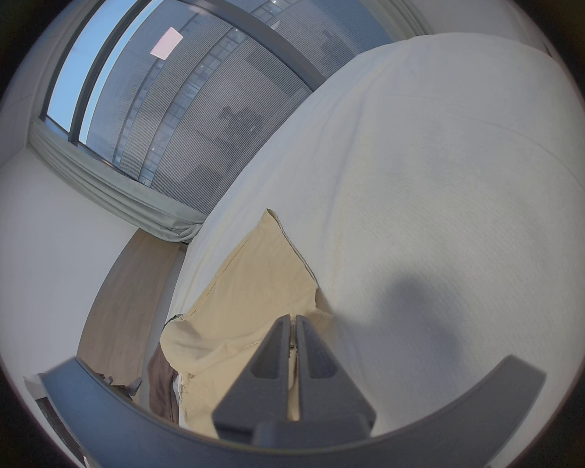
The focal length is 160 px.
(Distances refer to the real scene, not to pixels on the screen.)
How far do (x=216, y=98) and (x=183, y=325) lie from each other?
124.3 centimetres

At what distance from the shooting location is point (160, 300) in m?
0.81

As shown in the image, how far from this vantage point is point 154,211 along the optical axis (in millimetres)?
970

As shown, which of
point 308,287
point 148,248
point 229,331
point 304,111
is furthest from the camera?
point 148,248

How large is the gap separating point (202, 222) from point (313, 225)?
49.54 inches

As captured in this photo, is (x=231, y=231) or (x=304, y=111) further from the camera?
(x=304, y=111)

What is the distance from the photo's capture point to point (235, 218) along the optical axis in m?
0.46

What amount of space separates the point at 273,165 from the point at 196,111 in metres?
0.95

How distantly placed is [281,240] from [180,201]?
135.3 cm

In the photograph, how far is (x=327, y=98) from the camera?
0.43 m

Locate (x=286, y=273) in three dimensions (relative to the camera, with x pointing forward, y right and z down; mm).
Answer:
(175, -6, 43)

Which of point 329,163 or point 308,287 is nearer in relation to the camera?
point 308,287

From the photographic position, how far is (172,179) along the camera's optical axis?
1.03 meters

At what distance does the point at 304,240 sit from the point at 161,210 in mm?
1292

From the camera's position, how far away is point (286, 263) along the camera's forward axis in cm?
18.3

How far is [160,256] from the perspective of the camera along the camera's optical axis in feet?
3.25

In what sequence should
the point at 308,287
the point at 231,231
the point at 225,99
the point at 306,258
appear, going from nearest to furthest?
the point at 308,287 < the point at 306,258 < the point at 231,231 < the point at 225,99

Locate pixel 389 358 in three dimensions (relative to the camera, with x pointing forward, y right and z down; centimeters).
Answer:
(7.0, 5.8, 7.3)

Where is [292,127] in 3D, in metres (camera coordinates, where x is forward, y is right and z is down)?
(0.538, 0.003, -0.411)

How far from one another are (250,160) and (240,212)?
32.90 inches

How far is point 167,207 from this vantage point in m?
1.00

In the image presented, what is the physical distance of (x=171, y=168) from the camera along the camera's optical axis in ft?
3.23

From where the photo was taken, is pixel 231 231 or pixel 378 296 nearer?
pixel 378 296
